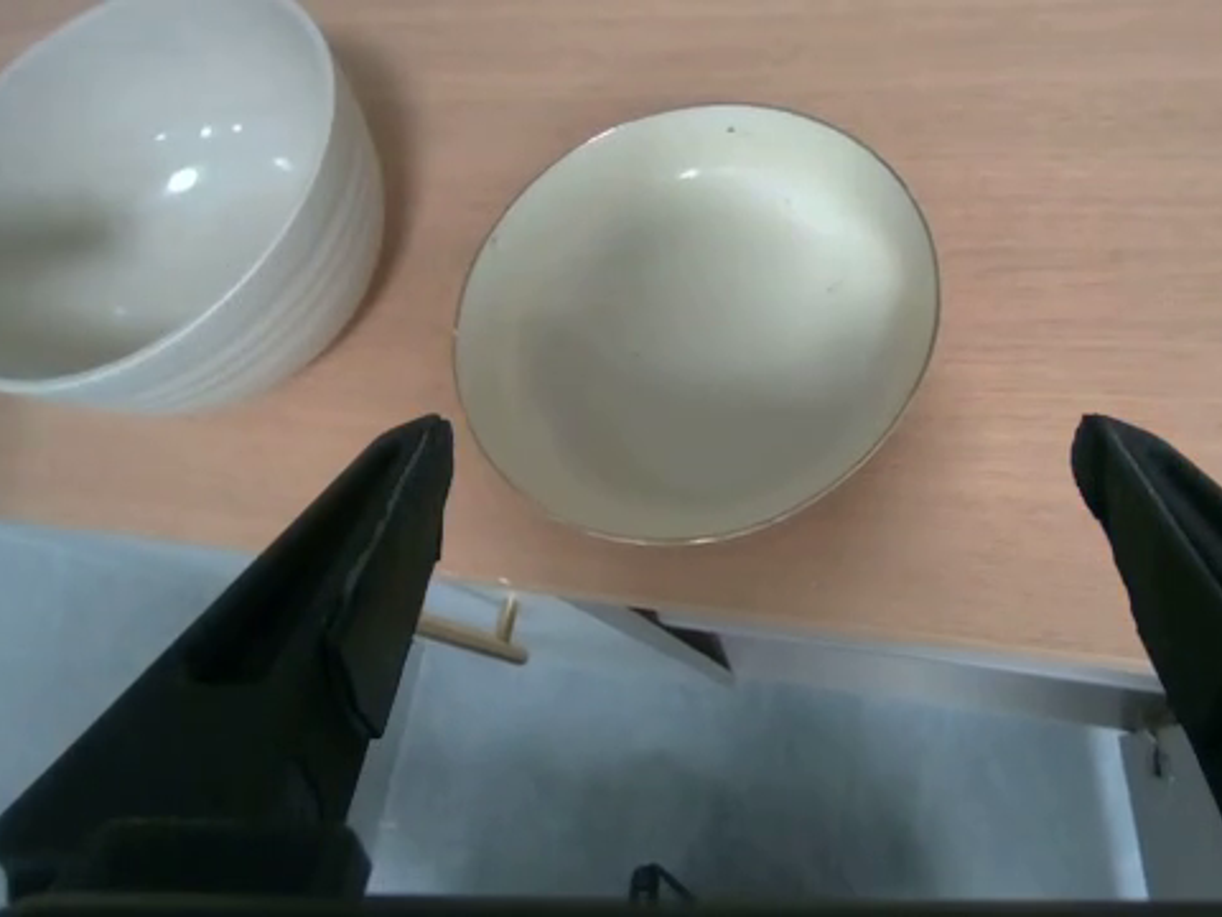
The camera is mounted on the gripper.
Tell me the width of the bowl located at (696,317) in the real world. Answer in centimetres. 15.8 cm
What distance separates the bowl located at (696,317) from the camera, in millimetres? 288 mm
